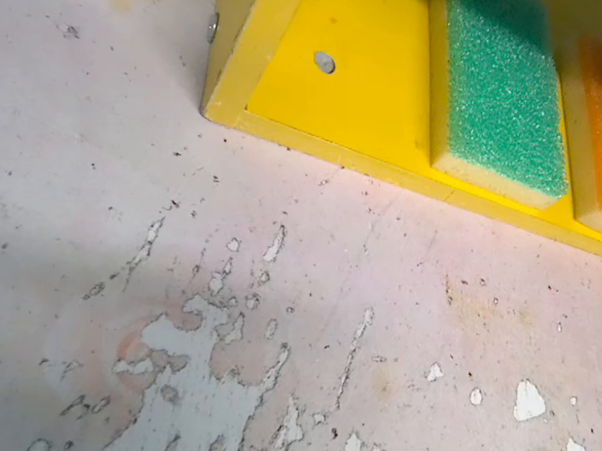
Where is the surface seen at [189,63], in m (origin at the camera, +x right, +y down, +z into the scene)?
(-0.040, -0.057, 0.248)

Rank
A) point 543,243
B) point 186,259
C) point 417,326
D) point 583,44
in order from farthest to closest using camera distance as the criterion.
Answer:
1. point 583,44
2. point 543,243
3. point 417,326
4. point 186,259

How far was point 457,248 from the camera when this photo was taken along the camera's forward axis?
10.51 inches

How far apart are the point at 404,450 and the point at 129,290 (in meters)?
0.113

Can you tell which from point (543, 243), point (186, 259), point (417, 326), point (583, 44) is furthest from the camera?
point (583, 44)

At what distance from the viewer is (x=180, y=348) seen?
0.669 ft

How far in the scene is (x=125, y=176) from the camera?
22.1 cm

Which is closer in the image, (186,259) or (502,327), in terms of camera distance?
(186,259)

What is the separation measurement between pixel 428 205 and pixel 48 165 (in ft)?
0.490

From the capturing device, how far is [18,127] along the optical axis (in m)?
0.214

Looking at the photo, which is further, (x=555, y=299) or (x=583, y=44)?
(x=583, y=44)

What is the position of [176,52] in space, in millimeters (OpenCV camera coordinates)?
(-44, -60, 247)

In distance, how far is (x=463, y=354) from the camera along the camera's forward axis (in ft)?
0.806

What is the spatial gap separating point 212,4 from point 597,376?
0.246m

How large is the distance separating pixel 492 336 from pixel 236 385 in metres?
0.122

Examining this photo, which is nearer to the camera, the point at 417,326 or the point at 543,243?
the point at 417,326

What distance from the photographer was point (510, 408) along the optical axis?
24.5 centimetres

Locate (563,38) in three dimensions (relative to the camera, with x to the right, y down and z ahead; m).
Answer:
(0.159, -0.106, 0.334)

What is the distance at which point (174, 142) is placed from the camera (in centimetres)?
23.3

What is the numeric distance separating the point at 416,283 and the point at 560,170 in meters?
0.092

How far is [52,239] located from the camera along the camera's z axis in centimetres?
20.4

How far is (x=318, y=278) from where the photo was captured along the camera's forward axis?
23.3cm
